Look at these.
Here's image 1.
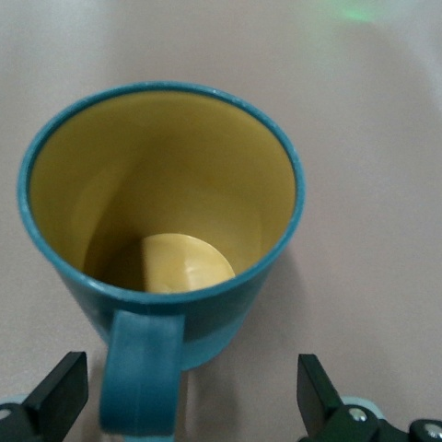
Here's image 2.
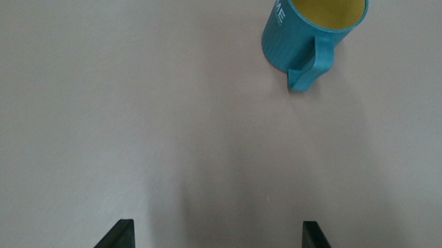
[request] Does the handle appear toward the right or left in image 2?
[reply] right
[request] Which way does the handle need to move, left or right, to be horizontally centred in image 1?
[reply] right
